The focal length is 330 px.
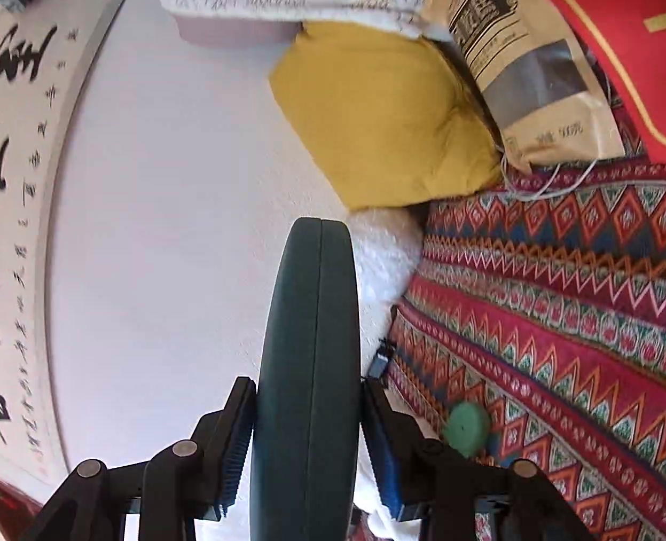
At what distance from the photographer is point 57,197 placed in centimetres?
55.8

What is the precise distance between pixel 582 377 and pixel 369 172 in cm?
38.7

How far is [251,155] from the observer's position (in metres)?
0.60

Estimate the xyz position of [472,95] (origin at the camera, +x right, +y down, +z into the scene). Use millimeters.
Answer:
(173, -216, 338)

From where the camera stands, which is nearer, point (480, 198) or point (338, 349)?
point (338, 349)

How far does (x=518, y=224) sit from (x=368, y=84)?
0.801 ft

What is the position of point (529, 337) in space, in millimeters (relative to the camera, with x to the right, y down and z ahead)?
(166, 52, 238)

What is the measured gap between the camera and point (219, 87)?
571 millimetres

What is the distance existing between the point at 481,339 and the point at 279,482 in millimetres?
283

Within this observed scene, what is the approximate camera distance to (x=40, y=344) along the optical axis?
58.5 centimetres

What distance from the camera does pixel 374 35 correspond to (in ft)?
1.04

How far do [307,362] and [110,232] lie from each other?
2.244 feet

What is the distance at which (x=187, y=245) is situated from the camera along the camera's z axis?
1.995ft

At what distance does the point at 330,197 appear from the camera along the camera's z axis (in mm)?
617

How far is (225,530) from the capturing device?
0.70 m

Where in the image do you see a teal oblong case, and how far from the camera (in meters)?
(308, 399), 0.093 meters

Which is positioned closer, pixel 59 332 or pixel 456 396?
pixel 456 396

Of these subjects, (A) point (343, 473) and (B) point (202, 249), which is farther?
(B) point (202, 249)
